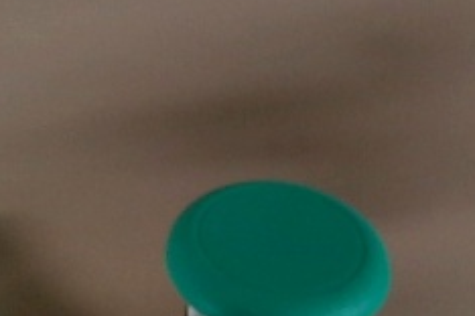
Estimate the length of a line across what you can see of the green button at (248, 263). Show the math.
Actual size ≈ 3.7 cm
Opposite edges: (167, 263), (388, 263)
Apparent size = 388 - 167 = 221 px
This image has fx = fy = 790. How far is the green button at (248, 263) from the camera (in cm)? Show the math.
Distance from the camera = focal length × actual size / apparent size = 790 × 3.7 / 221 = 13.2 cm
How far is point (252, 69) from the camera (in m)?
0.347
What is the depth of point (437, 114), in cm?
34.4
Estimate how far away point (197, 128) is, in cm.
36.0
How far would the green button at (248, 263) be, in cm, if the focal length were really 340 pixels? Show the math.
Distance from the camera = focal length × actual size / apparent size = 340 × 3.7 / 221 = 5.7 cm
